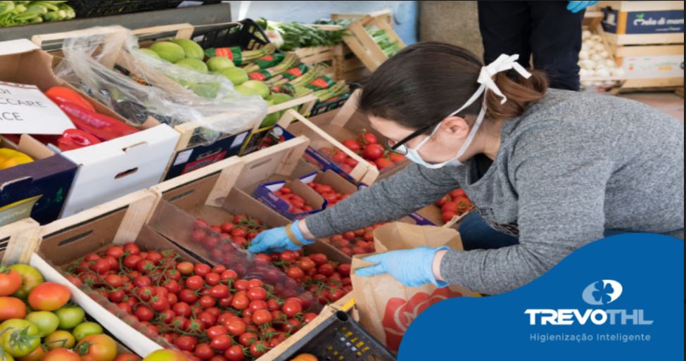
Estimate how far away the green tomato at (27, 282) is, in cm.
189.0
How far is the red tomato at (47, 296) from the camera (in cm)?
180.3
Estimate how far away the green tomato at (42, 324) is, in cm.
175.4
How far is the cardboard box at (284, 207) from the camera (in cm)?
293.8
